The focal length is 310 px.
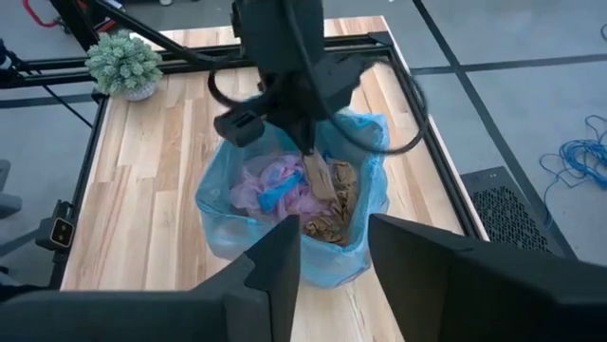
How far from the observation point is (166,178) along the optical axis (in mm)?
632

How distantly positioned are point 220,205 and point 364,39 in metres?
0.69

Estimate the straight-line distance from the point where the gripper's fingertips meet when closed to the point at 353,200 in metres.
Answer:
0.30

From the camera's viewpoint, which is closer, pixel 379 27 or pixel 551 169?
pixel 379 27

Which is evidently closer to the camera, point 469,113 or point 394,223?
point 394,223

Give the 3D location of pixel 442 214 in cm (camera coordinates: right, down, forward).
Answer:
(27.0, 8.1, 60.2)

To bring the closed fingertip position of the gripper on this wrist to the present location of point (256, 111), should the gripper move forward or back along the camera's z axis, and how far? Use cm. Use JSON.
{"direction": "forward", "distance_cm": 22.3}

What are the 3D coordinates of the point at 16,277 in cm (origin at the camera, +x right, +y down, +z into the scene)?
(-124.4, 45.2, 131.9)

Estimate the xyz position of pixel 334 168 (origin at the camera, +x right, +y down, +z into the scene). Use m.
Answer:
(0.041, -0.006, 0.422)

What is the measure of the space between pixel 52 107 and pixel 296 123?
2.20 meters

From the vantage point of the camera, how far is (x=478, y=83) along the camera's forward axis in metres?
2.07

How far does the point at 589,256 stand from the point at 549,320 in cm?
195.8

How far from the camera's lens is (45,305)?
36mm

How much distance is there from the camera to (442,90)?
6.619ft

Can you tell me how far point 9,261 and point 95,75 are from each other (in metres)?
1.27

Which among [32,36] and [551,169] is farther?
[32,36]

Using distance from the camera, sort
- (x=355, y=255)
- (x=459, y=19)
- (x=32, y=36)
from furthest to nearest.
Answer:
(x=459, y=19), (x=32, y=36), (x=355, y=255)

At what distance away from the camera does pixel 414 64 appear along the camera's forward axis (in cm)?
215.8

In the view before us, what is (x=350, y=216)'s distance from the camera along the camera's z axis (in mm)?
402

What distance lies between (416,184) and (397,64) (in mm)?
360

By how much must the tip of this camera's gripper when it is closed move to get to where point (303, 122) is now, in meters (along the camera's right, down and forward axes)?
(-0.011, -0.078, 0.249)

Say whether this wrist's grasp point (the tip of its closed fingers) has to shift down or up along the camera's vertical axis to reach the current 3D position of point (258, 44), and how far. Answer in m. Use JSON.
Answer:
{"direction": "up", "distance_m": 0.113}

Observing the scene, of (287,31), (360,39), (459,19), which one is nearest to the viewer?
(287,31)

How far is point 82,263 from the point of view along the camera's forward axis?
0.54 m

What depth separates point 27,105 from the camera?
6.155 feet

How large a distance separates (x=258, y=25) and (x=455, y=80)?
7.238 feet

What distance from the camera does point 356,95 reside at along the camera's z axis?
764 mm
